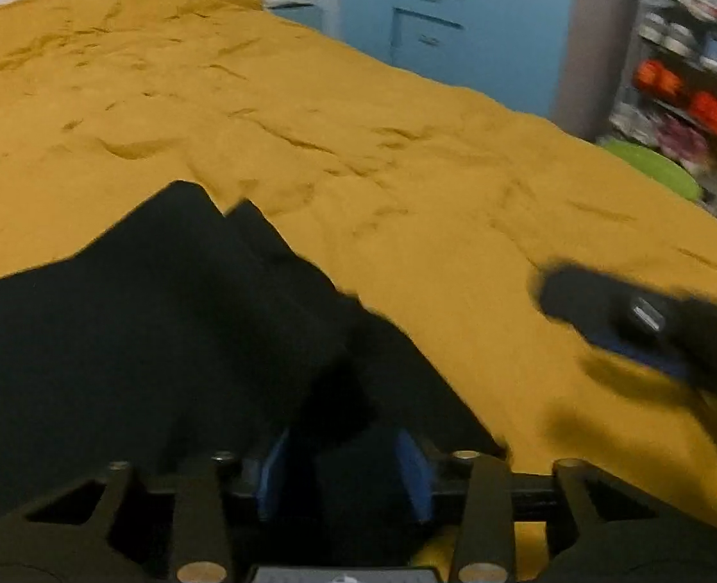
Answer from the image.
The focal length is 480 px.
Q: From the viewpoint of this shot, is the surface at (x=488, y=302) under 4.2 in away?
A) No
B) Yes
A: A) No
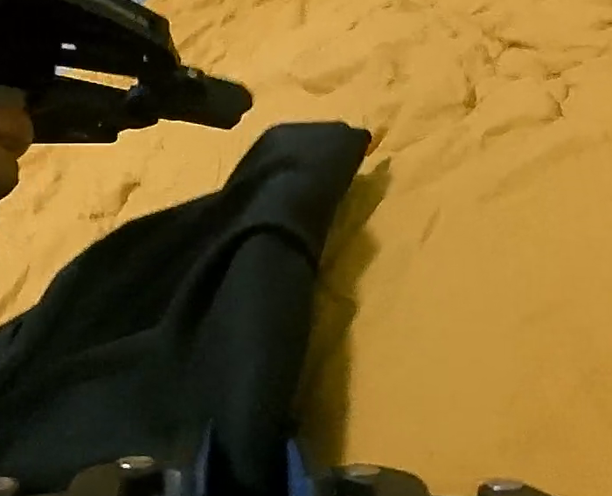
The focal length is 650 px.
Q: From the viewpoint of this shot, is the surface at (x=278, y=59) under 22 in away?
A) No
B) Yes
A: A) No
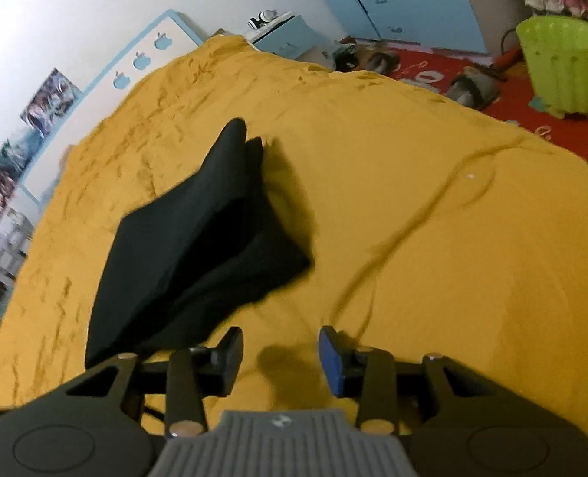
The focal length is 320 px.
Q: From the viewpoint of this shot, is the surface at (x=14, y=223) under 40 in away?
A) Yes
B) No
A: B) No
